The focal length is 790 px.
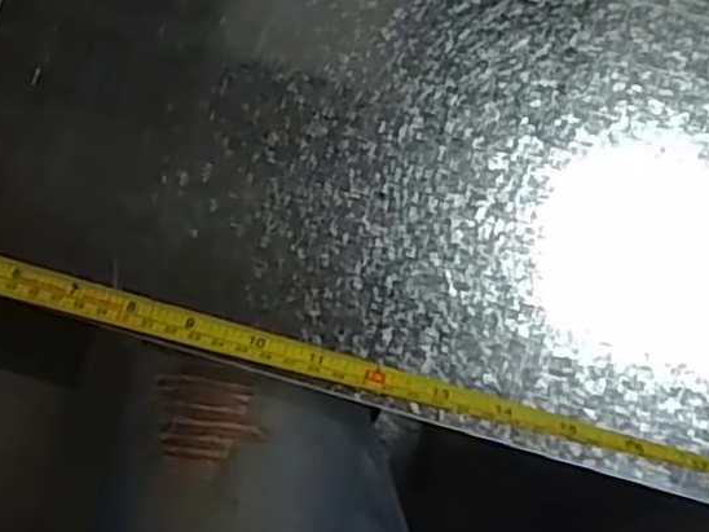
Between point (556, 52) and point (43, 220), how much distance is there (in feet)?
0.76

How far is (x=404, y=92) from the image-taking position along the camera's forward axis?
333mm

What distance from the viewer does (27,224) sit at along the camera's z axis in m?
0.34

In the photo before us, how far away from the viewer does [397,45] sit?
1.095 ft

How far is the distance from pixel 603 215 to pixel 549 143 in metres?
0.04

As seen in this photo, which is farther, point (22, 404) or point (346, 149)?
point (22, 404)

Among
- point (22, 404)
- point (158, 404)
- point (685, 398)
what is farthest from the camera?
point (22, 404)

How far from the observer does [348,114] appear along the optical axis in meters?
0.34

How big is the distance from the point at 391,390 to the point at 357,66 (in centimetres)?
13.4

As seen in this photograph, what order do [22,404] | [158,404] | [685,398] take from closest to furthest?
[685,398] < [158,404] < [22,404]

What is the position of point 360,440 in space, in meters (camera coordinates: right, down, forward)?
(0.004, 0.099, 0.496)

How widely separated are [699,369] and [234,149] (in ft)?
0.69

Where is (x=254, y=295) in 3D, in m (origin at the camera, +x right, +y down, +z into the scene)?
(-0.041, 0.010, 0.336)

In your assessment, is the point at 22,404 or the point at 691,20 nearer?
the point at 691,20

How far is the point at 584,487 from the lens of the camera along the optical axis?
53.6 cm

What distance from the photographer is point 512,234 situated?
0.33 m

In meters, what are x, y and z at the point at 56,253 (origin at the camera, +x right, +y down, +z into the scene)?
(-0.125, -0.008, 0.342)

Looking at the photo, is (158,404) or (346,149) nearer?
(346,149)

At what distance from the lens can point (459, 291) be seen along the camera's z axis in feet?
1.09

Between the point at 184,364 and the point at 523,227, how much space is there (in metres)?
0.22

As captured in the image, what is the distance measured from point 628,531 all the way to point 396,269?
0.28 metres

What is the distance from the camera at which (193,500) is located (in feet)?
1.50

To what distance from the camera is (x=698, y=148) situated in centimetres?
32.7
